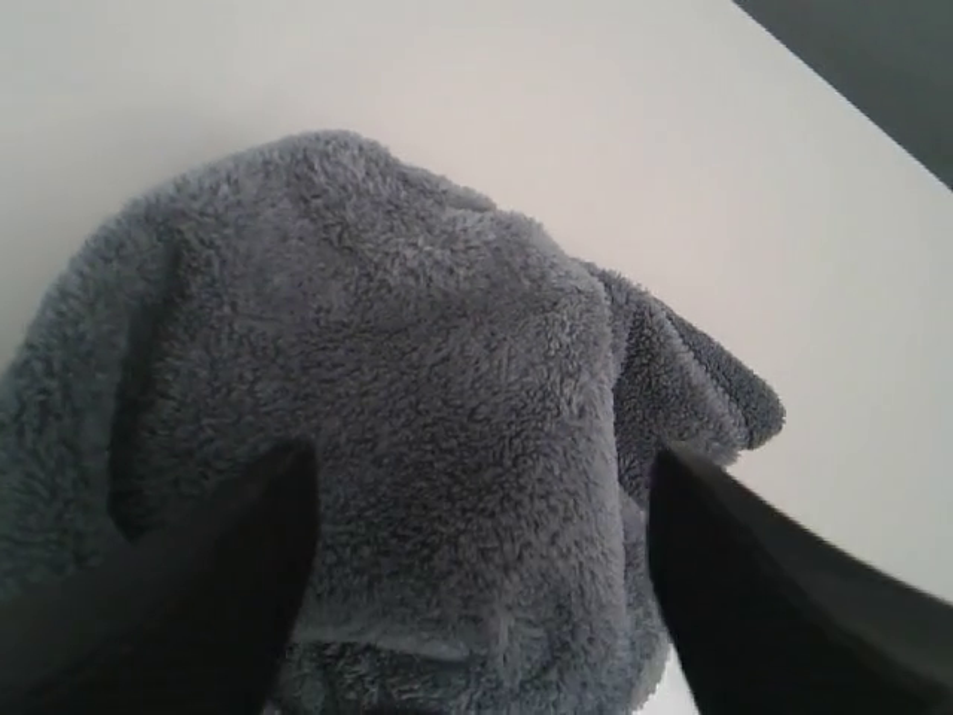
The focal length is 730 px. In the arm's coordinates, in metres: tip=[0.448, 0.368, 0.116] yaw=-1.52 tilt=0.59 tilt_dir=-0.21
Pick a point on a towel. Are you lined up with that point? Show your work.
Towel: at (484, 386)
Spot straight below the gripper: (453, 524)
Offset right in the picture ≈ 0.006 m
Offset up in the picture ≈ 0.029 m
Picture right, in the arm's axes = (cos(yaw), sin(yaw)) = (cos(-1.52), sin(-1.52)) = (0.051, -0.999)
Picture up, in the arm's axes = (-sin(yaw), cos(yaw)) = (0.999, 0.051)
Move = offset right × picture right + offset up × picture up = 0.006 × (0.051, -0.999) + 0.029 × (0.999, 0.051) = (0.029, -0.005) m
Goal = tip + move = (0.448, 0.368) + (0.029, -0.005) = (0.477, 0.363) m
Length of the move = √(0.029² + (-0.005)²) = 0.029 m
Lined up (within 0.02 m)? 0.029 ≥ 0.02, so no
